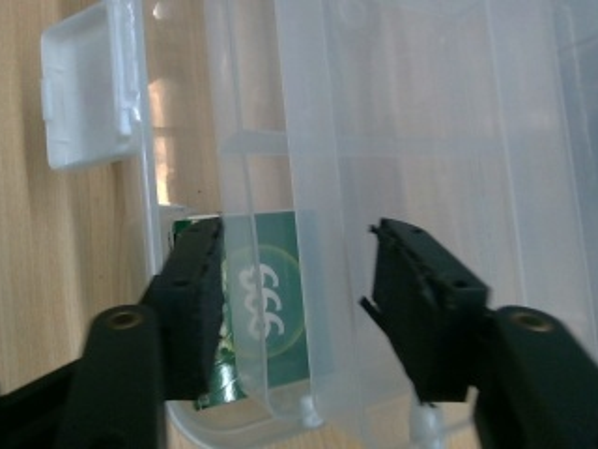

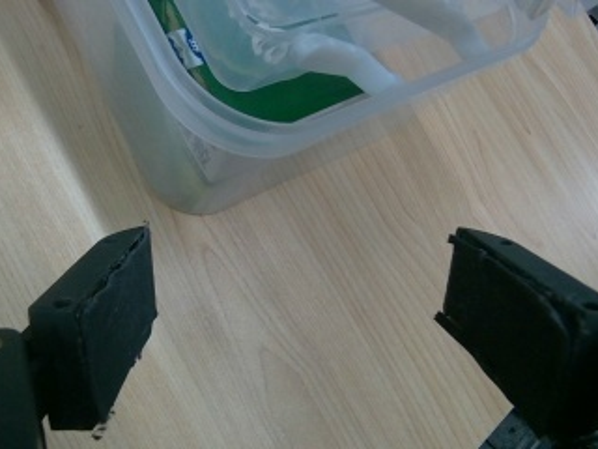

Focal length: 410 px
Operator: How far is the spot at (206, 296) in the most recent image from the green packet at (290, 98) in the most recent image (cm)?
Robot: 10.4 cm.
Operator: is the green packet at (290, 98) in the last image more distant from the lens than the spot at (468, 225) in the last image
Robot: No.
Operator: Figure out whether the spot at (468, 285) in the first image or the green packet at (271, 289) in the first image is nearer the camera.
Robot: The spot at (468, 285) in the first image.
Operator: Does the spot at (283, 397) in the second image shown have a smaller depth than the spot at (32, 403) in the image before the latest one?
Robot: No.
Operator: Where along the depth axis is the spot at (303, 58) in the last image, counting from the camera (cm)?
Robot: 15.0 cm.
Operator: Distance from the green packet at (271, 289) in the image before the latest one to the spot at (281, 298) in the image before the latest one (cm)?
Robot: 0.7 cm.
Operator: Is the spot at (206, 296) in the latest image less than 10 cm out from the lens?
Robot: No.
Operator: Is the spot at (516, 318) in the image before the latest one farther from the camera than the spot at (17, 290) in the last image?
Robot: No.
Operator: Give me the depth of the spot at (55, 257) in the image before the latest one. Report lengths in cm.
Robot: 21.9 cm.
